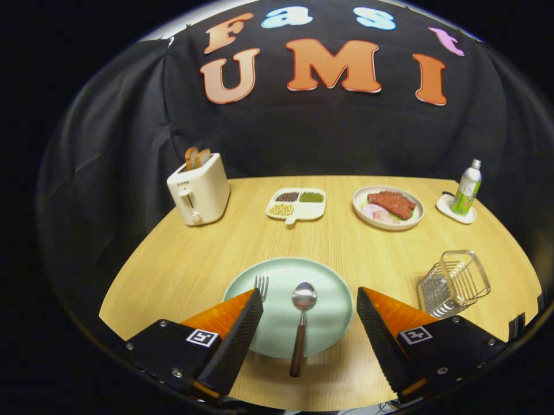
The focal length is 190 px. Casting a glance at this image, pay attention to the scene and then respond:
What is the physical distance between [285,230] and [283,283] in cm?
16.6

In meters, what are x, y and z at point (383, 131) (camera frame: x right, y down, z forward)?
(0.404, -0.355, 0.605)

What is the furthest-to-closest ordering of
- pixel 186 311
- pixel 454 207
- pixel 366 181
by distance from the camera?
pixel 366 181 → pixel 454 207 → pixel 186 311

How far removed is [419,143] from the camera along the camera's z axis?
0.581 metres

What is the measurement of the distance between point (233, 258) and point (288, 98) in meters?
0.671

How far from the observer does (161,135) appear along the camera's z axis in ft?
2.543

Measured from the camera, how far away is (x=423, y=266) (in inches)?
10.59

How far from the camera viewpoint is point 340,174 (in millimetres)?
768

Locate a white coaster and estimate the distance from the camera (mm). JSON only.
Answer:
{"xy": [445, 206], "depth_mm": 399}

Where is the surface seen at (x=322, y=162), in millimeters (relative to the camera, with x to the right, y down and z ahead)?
(187, -218, 759)

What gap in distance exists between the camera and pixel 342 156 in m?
0.719

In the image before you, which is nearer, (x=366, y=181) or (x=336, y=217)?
(x=336, y=217)

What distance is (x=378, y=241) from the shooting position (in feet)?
1.183

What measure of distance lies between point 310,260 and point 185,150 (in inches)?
35.31

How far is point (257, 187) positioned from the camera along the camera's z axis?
2.244 feet

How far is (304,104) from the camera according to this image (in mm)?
627

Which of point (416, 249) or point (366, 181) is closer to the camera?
point (416, 249)

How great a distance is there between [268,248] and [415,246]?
32.4cm
